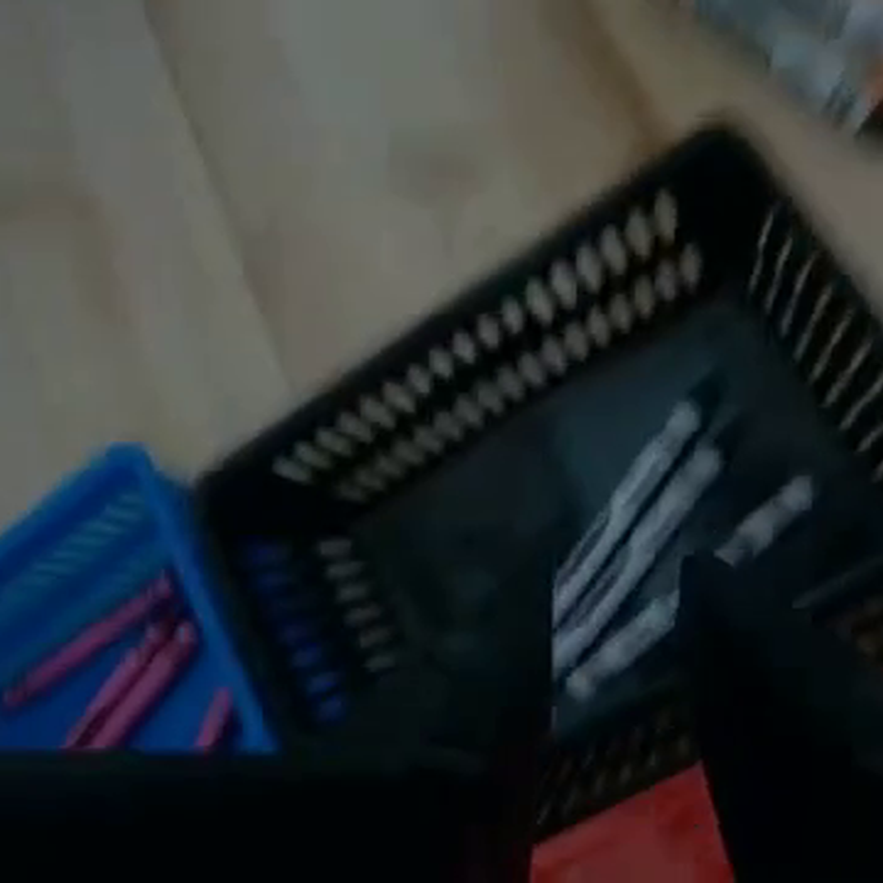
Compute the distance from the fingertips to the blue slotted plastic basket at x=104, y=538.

6.9 inches

